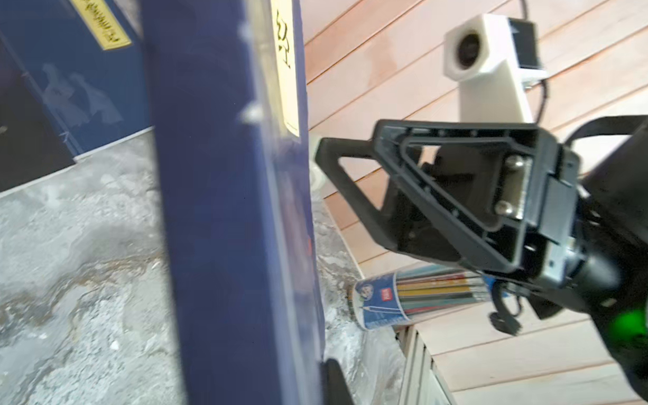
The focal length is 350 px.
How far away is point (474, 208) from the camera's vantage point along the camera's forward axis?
17.0cm

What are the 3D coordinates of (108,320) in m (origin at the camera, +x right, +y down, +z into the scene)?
(-0.155, 0.078, 0.251)

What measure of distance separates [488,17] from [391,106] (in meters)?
0.374

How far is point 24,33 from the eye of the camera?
254mm

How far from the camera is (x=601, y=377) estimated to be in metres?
0.621

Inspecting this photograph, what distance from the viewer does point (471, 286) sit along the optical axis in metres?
0.450

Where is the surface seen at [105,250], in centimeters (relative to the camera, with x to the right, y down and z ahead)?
(-16.7, 3.4, 26.4)

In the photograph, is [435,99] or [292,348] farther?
[435,99]

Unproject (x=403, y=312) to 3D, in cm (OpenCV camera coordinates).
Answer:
(10.3, 13.6, 49.4)

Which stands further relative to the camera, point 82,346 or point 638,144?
point 82,346

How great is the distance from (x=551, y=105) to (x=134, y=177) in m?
0.544

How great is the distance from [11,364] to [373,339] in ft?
1.450

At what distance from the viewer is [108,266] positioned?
0.262 meters

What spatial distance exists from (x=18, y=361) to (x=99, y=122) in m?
0.169

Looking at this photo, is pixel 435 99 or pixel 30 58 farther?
pixel 435 99

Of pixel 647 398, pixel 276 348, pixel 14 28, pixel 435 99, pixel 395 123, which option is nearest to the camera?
pixel 276 348

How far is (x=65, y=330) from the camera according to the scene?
0.227 m

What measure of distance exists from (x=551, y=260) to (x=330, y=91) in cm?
48.0

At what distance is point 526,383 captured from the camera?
0.662 m

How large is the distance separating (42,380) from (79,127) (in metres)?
0.167

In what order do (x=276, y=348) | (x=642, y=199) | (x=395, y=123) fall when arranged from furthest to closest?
(x=642, y=199) → (x=395, y=123) → (x=276, y=348)

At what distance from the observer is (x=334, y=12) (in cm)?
54.5

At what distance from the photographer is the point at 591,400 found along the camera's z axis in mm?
640
